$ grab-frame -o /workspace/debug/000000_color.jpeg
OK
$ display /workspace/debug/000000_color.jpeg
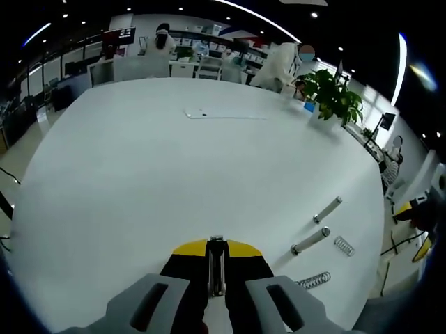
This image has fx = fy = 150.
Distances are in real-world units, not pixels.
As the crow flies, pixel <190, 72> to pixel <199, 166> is 274.0 cm.
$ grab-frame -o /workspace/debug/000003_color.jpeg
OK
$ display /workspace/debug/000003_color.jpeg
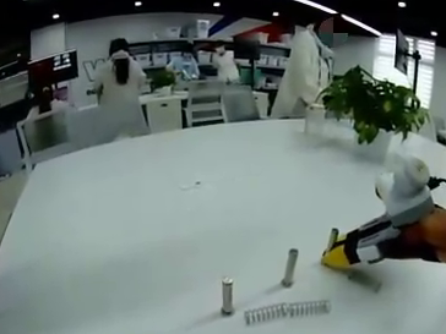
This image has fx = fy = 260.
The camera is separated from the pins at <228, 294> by 25.7 cm.
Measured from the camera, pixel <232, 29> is 560.2 cm away.
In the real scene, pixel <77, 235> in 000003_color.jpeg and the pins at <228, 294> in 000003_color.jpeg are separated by 33.2 cm, point to point.
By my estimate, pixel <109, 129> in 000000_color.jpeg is 24.9 cm from the camera.
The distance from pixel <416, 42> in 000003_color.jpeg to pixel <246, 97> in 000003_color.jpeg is 470.4 cm.
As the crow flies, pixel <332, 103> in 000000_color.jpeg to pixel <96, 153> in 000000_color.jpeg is 87.2 cm.
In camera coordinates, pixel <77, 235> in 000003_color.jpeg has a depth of 42.7 cm.
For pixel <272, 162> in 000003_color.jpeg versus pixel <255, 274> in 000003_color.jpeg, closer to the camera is pixel <255, 274> in 000003_color.jpeg.
